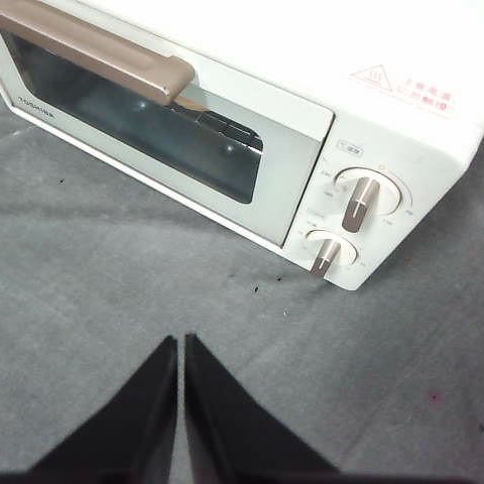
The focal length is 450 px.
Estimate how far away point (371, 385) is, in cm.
35.7
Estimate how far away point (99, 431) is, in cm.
7.6
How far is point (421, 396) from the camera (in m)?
0.352
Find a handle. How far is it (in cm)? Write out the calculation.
Position in the image: (155, 76)
Opposite edges: (77, 65), (95, 26)
Size in pixels = √((95 - 77)² + (65 - 26)²) = 43 px
Physical size ≈ 2.5 cm
Depth = focal length · physical size / size in pixels = 450 · 2.5 / 43 = 26.2 cm
